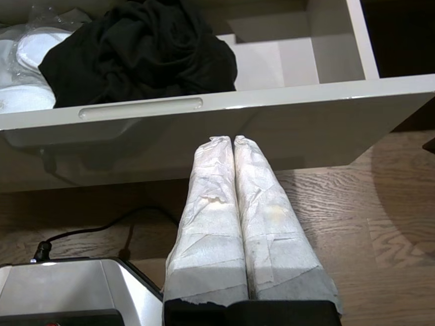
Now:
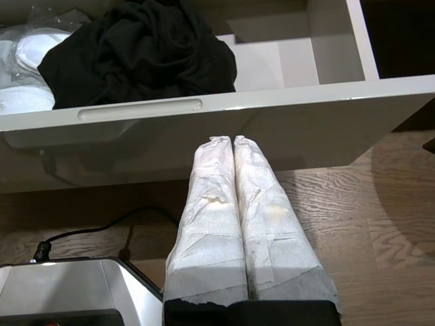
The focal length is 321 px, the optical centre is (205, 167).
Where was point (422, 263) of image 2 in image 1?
[422, 263]
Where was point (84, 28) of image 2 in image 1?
[85, 27]
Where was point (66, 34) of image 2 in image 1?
[67, 33]
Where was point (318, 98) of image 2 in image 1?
[318, 97]
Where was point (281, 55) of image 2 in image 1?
[282, 54]
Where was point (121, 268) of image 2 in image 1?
[121, 268]
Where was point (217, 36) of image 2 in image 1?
[218, 36]
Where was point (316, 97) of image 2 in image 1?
[316, 97]
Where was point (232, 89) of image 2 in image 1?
[233, 88]
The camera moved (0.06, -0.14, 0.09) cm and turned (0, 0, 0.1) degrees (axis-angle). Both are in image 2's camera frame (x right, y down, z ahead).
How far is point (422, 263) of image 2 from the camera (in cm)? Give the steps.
Same point in image 1: (422, 263)
Lens distortion: small
Without the rotation = (422, 263) rotated by (0, 0, -0.1) degrees = (422, 263)
Parallax in x = 422 - 422 = 0 px, too small to triangulate
Depth ≈ 80.3 cm
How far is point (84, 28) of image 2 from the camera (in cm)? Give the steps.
Same point in image 1: (85, 27)
Lens distortion: small
Without the rotation = (85, 27) rotated by (0, 0, -0.1) degrees = (85, 27)
Parallax in x = 85 - 84 = 1 px, too small to triangulate
Depth ≈ 47.3 cm
